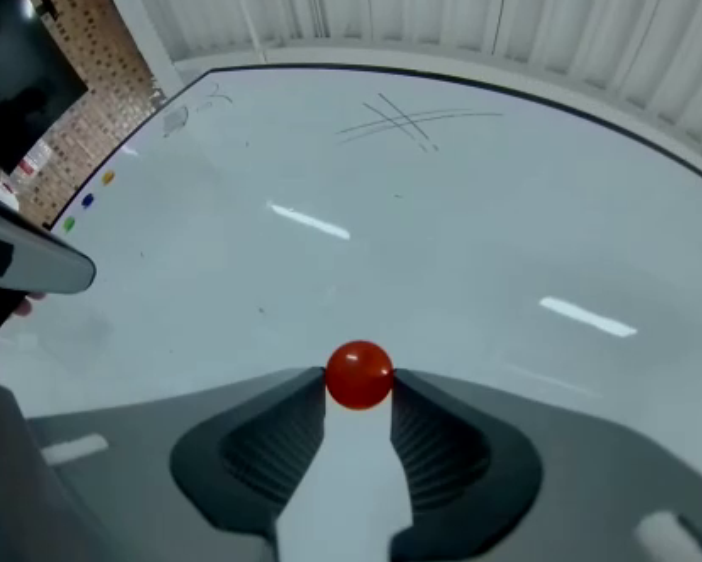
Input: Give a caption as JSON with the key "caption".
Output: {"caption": "Red ball held between gripper fingers near a whiteboard"}
Input: How far is the whiteboard seen at (529,216) from me, looking through this camera? (in cm)
Output: 27.6cm
Input: Who is nearer to the camera, the point seen at (356,376) or pixel (470,369)?
Output: The point seen at (356,376)
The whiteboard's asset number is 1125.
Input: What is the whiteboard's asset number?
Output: The whiteboard's asset number is 1125.
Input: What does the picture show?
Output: A gripper with dark ribbed fingers holds a shiny red ball in front of a large whiteboard with a few black pen strokes on it.
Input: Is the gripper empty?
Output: No, it isn't.
